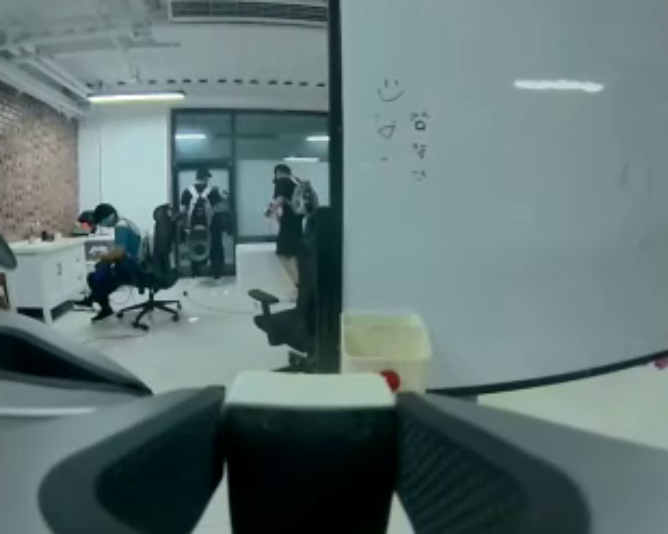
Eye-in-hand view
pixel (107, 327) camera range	2.59 m
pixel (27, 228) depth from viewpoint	2.57 m
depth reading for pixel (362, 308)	0.51 m
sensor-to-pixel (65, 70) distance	2.48 m
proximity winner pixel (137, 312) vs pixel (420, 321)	pixel (420, 321)
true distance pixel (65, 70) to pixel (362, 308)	4.13 m
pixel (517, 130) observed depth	0.47 m
